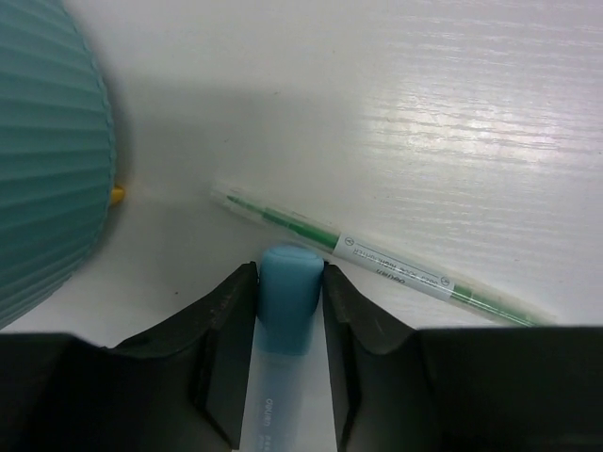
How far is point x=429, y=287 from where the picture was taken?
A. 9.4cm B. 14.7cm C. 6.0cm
B
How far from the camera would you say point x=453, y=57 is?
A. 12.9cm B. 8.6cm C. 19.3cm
A
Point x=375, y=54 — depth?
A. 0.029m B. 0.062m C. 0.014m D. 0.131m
D
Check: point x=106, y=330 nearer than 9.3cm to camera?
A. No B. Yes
A
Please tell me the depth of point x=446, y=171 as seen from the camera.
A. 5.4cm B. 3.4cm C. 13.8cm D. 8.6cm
C
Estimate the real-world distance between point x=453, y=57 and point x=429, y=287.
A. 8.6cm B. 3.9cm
A
